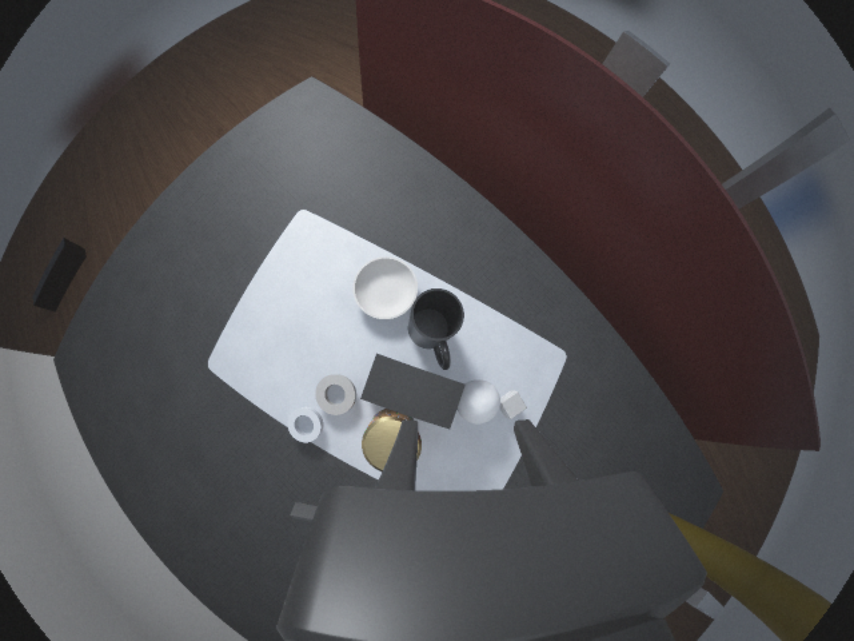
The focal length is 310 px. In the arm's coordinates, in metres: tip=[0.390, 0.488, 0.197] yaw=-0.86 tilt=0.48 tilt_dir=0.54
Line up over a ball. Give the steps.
Ball: pixel (479, 402)
Spot straight below the gripper: (420, 392)
Error right in the image ≈ 0.085 m
Error up in the image ≈ -0.015 m
Image right, in the arm's axes = (cos(yaw), sin(yaw)) = (cos(-0.86), sin(-0.86)) = (0.652, -0.758)
Image up, in the arm's axes = (-sin(yaw), cos(yaw)) = (0.758, 0.652)
Move = error right · image right + error up · image up = 0.085 · (0.652, -0.758) + (-0.015) · (0.758, 0.652) = (0.044, -0.074) m
Target = tip + move = (0.390, 0.488) + (0.044, -0.074) = (0.434, 0.414) m
Length of the move = √(0.044² + (-0.074)²) = 0.086 m
Already lined up (within 0.02 m)? 0.086 ≥ 0.02, so no
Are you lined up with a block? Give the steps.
Block: pixel (412, 391)
Spot straight below the gripper: (420, 392)
Error right in the image ≈ -0.009 m
Error up in the image ≈ 0.000 m
Image right, in the arm's axes = (cos(yaw), sin(yaw)) = (cos(-0.86), sin(-0.86)) = (0.652, -0.758)
Image up, in the arm's axes = (-sin(yaw), cos(yaw)) = (0.758, 0.652)
Move = error right · image right + error up · image up = -0.009 · (0.652, -0.758) + 0.000 · (0.758, 0.652) = (-0.006, 0.007) m
Target = tip + move = (0.390, 0.488) + (-0.006, 0.007) = (0.384, 0.495) m
Length of the move = √((-0.006)² + 0.007²) = 0.009 m
Lined up (within 0.02 m)? 0.009 < 0.02, so yes
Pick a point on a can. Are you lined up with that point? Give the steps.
Can: pixel (383, 437)
Spot straight below the gripper: (420, 392)
Error right in the image ≈ -0.044 m
Error up in the image ≈ -0.056 m
Image right, in the arm's axes = (cos(yaw), sin(yaw)) = (cos(-0.86), sin(-0.86)) = (0.652, -0.758)
Image up, in the arm's axes = (-sin(yaw), cos(yaw)) = (0.758, 0.652)
Move = error right · image right + error up · image up = -0.044 · (0.652, -0.758) + (-0.056) · (0.758, 0.652) = (-0.071, -0.003) m
Target = tip + move = (0.390, 0.488) + (-0.071, -0.003) = (0.319, 0.485) m
Length of the move = √((-0.071)² + (-0.003)²) = 0.071 m
Lined up (within 0.02 m)? 0.071 ≥ 0.02, so no
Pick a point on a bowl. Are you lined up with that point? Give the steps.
Bowl: pixel (384, 287)
Spot straight below the gripper: (420, 392)
Error right in the image ≈ -0.054 m
Error up in the image ≈ 0.159 m
Image right, in the arm's axes = (cos(yaw), sin(yaw)) = (cos(-0.86), sin(-0.86)) = (0.652, -0.758)
Image up, in the arm's axes = (-sin(yaw), cos(yaw)) = (0.758, 0.652)
Move = error right · image right + error up · image up = -0.054 · (0.652, -0.758) + 0.159 · (0.758, 0.652) = (0.085, 0.145) m
Target = tip + move = (0.390, 0.488) + (0.085, 0.145) = (0.475, 0.633) m
Length of the move = √(0.085² + 0.145²) = 0.168 m
Lined up (within 0.02 m)? 0.168 ≥ 0.02, so no
